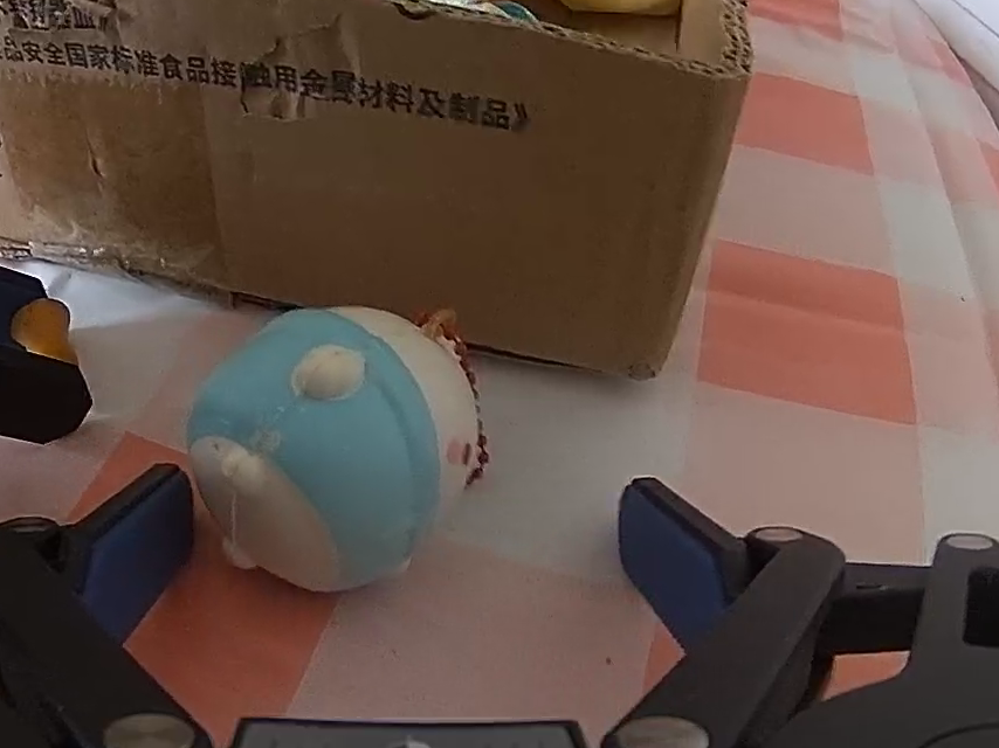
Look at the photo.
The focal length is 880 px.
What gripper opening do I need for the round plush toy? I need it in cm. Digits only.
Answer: 4
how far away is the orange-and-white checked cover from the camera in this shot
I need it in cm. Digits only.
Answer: 19
